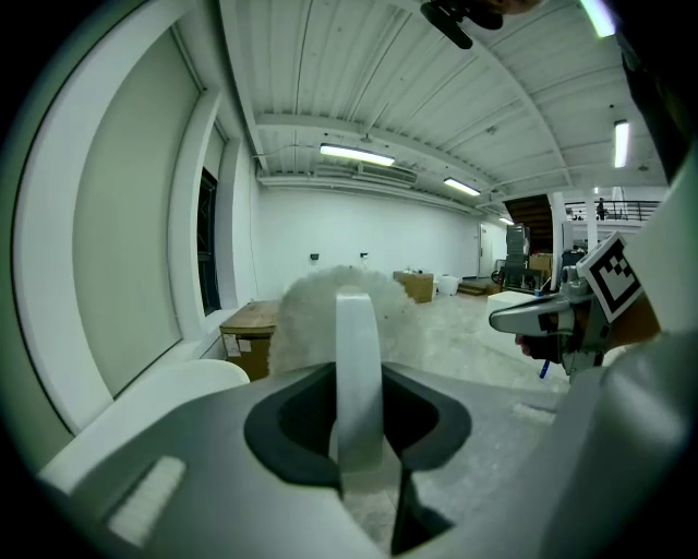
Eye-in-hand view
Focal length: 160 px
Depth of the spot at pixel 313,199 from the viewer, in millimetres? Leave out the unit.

2950

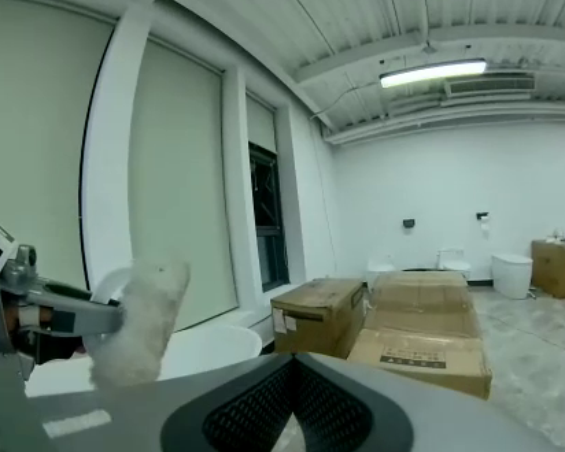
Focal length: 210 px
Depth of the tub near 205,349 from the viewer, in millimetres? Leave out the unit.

878

